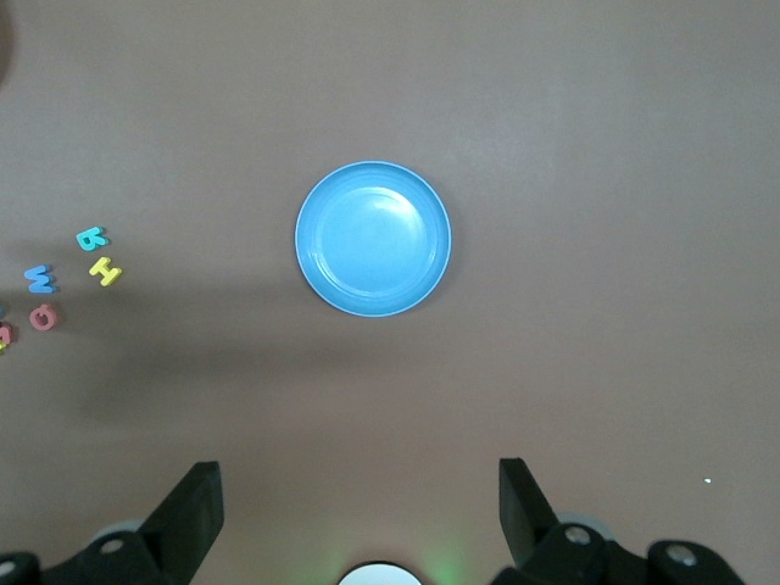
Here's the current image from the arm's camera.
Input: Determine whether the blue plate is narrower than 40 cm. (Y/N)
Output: Y
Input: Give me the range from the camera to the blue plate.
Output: roughly 61.4 cm
